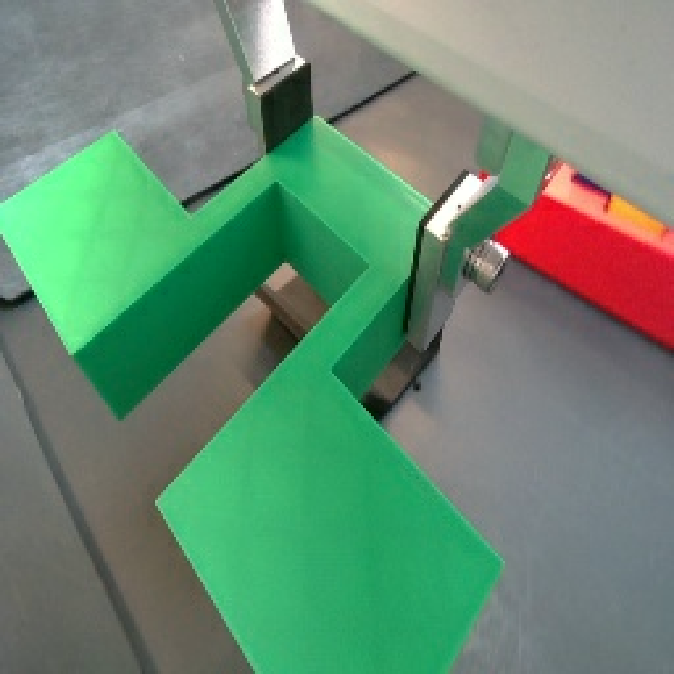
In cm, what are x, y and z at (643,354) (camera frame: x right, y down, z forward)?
(23.5, 1.0, 30.4)

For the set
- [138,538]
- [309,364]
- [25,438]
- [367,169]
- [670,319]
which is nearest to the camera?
[309,364]

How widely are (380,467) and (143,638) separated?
17.3 centimetres

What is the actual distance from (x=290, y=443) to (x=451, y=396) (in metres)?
0.204

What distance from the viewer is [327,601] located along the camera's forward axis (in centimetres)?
8.7

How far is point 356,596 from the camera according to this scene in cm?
8.8

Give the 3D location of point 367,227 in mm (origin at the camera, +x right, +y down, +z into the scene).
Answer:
(12, -27, 136)

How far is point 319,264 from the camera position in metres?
0.153

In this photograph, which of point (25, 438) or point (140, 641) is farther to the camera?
point (25, 438)

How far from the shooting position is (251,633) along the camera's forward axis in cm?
8.5

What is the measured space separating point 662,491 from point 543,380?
81 mm

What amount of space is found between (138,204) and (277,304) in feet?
0.474

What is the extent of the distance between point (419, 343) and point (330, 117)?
0.425 m

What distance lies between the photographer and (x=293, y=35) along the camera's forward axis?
0.495 m

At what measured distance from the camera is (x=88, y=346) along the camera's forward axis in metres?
0.118

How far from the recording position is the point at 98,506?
24.2cm

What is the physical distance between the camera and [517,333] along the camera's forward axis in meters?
0.317

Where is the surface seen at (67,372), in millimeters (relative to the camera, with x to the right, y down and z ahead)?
(-193, 20, 299)

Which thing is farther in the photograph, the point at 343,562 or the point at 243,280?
the point at 243,280

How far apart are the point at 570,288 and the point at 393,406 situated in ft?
0.593

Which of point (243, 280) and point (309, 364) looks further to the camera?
point (243, 280)

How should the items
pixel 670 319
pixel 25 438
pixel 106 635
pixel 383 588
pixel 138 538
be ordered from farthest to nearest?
pixel 670 319 > pixel 25 438 > pixel 138 538 > pixel 106 635 > pixel 383 588

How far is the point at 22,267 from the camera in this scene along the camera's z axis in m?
0.129
